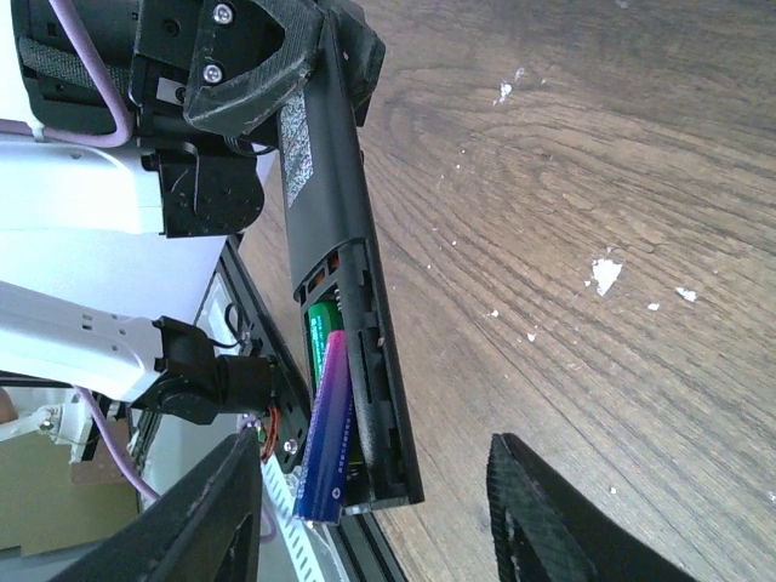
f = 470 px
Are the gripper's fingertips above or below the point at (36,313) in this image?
below

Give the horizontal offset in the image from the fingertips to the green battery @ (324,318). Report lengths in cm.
left: 1.8

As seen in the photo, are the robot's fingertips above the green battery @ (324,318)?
no

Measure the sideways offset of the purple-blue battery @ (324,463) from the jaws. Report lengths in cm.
left: 1.5

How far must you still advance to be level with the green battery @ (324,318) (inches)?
1.5

